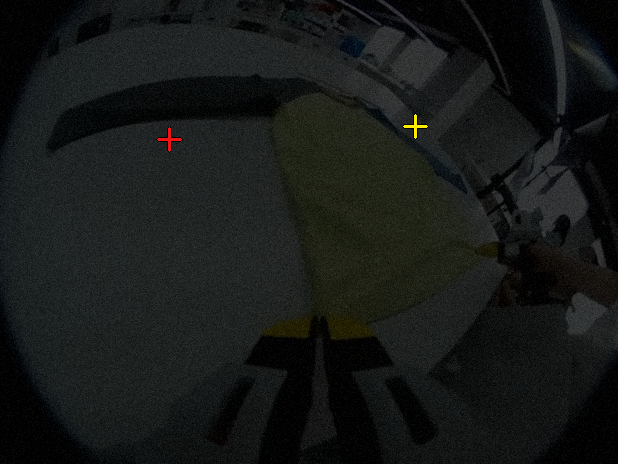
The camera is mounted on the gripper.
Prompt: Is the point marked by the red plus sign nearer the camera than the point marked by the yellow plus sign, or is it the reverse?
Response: The nearer one is the point marked by the red plus sign.

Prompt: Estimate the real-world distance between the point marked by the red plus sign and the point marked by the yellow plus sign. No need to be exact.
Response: Close to 801 millimeters.

